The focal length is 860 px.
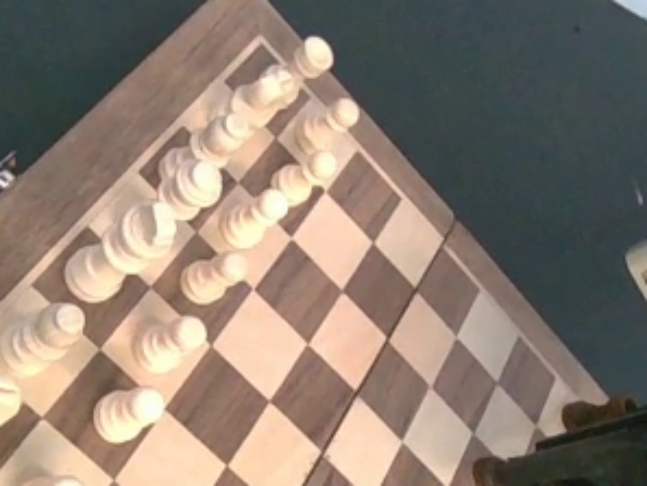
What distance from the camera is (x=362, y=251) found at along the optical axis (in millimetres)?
360

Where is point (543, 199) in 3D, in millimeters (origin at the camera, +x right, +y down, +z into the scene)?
(123, -23, 501)

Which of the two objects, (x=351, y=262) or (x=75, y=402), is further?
(x=351, y=262)

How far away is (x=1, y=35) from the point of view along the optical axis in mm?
318

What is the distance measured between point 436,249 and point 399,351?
0.188 feet

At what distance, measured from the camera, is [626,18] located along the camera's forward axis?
641mm

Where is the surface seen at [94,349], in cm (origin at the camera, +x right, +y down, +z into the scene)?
(-7.4, 3.4, 27.0)

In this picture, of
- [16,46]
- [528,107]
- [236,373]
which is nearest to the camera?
[236,373]

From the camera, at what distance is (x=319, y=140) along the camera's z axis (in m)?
0.356

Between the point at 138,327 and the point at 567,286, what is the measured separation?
285 millimetres

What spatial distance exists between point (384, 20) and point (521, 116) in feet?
0.344

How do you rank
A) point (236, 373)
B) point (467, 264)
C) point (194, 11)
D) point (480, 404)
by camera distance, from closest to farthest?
point (236, 373) < point (194, 11) < point (480, 404) < point (467, 264)

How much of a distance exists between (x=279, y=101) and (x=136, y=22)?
0.280 feet

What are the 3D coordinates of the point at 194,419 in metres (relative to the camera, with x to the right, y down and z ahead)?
(-0.044, 0.060, 0.284)

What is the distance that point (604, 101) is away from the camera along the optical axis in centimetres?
58.2

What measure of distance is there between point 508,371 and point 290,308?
0.122 m

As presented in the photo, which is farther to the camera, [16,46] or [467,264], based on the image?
[467,264]

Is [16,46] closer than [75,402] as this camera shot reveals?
No

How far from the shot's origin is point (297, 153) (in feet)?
1.170

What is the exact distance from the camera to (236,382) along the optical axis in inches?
11.77

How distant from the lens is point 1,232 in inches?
10.42

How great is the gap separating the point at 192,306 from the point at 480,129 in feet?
0.792

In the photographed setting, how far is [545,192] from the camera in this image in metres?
0.504
